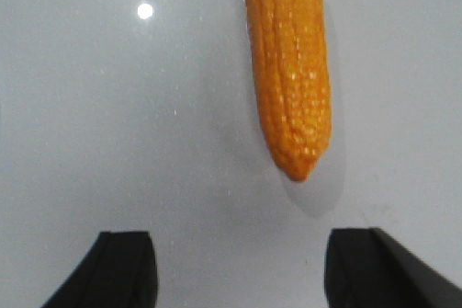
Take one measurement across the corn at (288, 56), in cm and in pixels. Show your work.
True span ~ 3.9 cm
Opposite edges: (252, 59), (326, 53)
Span in the image = sqrt((326 - 252)**2 + (59 - 53)**2) = 74 px
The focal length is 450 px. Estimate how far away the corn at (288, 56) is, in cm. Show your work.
Depth = focal length * true span / span in the image = 450 * 3.9 / 74 = 23.7 cm
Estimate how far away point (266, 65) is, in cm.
23.4
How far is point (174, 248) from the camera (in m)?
0.254
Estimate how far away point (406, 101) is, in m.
0.265
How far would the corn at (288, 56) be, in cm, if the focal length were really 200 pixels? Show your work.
Depth = focal length * true span / span in the image = 200 * 3.9 / 74 = 10.5 cm
